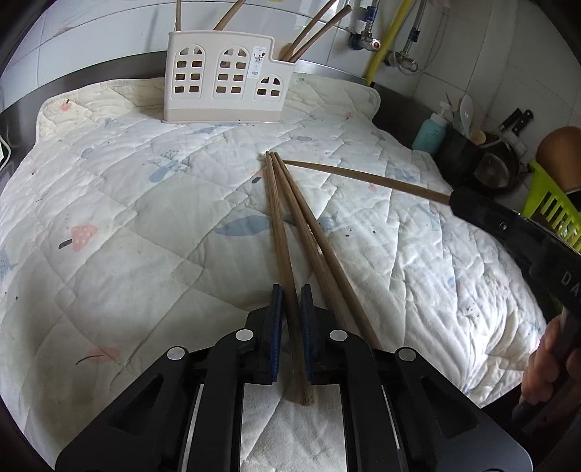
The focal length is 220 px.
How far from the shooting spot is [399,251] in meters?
0.182

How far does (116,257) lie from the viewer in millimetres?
112

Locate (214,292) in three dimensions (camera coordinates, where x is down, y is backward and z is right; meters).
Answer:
(0.033, -0.119, -0.045)

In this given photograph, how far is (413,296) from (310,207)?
0.373ft

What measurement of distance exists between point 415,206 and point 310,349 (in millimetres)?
238

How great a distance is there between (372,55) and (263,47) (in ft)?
1.132

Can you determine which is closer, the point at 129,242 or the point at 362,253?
the point at 129,242

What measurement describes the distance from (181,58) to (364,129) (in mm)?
391

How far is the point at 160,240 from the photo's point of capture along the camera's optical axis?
0.131 meters

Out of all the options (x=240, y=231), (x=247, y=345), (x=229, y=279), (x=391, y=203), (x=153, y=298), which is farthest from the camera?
(x=391, y=203)

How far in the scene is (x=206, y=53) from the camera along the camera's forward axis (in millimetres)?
207

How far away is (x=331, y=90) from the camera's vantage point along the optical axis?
16.29 inches

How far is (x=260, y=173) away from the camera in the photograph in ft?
0.702

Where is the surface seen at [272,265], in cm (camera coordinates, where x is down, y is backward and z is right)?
(1.9, -14.2, -1.3)

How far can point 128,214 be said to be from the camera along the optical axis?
0.138m

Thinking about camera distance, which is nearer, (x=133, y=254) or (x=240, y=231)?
(x=133, y=254)

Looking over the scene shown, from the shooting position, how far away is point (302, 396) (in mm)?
88

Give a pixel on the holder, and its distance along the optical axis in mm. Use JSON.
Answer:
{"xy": [222, 76], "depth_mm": 241}
